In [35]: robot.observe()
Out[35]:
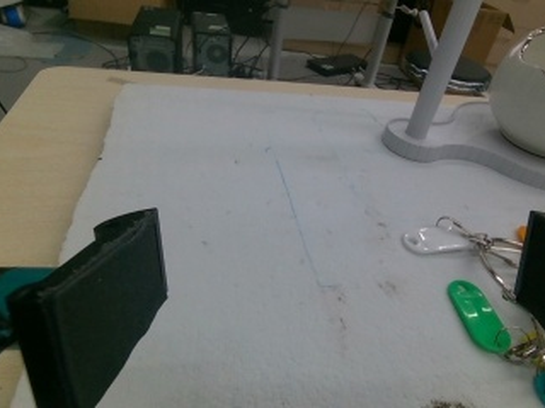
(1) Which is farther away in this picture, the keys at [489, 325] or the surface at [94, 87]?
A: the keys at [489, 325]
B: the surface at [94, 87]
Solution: B
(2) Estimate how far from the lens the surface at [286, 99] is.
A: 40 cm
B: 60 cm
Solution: A
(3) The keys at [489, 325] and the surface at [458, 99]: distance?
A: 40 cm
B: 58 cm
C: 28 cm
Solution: A
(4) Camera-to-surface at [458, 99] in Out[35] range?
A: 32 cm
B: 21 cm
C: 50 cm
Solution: C
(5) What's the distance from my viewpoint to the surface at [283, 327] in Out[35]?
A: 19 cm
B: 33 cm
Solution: A
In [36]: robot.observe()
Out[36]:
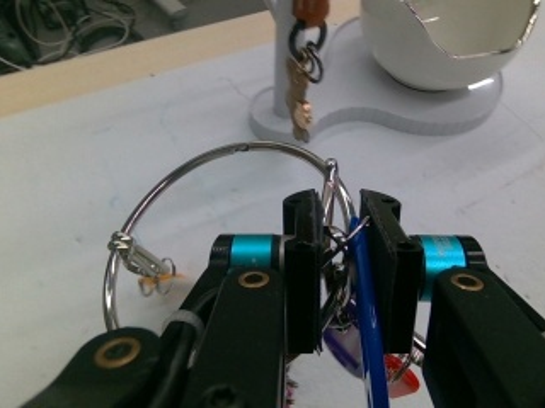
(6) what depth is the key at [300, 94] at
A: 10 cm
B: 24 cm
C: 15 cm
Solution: B
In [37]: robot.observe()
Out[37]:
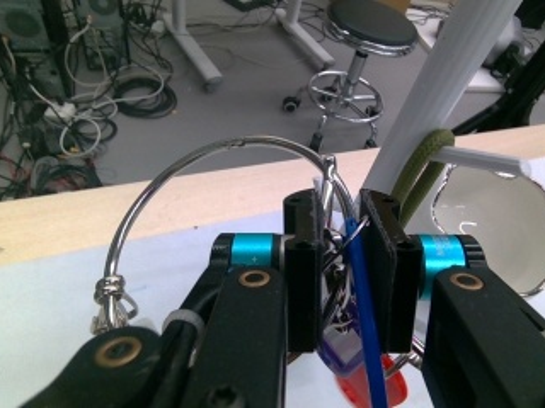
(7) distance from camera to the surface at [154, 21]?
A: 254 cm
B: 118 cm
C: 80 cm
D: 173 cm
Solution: D
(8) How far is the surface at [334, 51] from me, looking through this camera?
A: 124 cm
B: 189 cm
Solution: B
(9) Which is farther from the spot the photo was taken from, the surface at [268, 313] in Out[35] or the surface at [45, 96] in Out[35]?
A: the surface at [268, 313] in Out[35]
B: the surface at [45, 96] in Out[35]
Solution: B
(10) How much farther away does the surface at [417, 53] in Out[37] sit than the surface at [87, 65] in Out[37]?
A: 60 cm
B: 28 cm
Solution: A
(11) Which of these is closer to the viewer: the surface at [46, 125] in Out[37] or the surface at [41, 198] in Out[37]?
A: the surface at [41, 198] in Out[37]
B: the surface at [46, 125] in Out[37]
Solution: A
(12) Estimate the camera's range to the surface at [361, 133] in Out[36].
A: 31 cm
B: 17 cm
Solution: A
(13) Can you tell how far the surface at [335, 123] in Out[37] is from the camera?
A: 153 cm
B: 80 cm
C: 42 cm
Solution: A
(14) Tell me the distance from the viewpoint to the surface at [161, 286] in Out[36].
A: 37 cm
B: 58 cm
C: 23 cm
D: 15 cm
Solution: C
